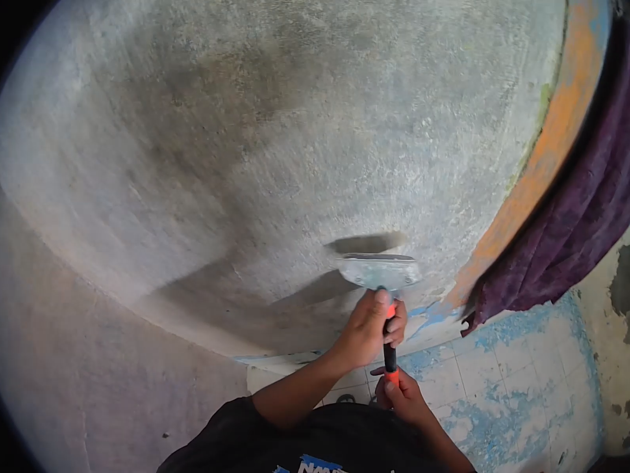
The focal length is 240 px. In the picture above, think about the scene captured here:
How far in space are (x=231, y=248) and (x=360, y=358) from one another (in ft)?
0.710

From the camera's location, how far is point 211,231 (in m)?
0.270

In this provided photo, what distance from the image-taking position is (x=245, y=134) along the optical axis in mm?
184

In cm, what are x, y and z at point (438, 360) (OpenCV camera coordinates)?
(78.6, 80.7, 127.9)

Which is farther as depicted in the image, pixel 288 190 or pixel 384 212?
pixel 384 212

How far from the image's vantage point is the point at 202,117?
0.536ft

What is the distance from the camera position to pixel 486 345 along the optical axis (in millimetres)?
1238

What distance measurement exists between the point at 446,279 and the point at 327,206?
359mm

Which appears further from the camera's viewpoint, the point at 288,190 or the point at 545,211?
the point at 545,211

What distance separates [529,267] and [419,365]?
1.228 m

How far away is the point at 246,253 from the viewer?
31.3 centimetres

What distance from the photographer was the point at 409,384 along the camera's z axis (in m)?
0.340

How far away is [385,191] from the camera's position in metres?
0.251

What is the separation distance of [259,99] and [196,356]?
2.448 ft

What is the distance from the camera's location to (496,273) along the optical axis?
440mm

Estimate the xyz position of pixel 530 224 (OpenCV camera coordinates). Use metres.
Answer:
(0.392, -0.027, 0.314)

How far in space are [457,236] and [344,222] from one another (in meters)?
0.198

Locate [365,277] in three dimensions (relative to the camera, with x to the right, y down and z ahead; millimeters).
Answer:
(60, 50, 285)

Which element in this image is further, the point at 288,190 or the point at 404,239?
the point at 404,239

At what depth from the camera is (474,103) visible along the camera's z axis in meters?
0.165

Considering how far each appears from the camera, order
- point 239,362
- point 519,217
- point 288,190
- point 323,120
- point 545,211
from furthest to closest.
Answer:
point 239,362
point 519,217
point 545,211
point 288,190
point 323,120

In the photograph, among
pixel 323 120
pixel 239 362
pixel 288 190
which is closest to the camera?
pixel 323 120

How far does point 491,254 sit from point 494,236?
0.257 ft
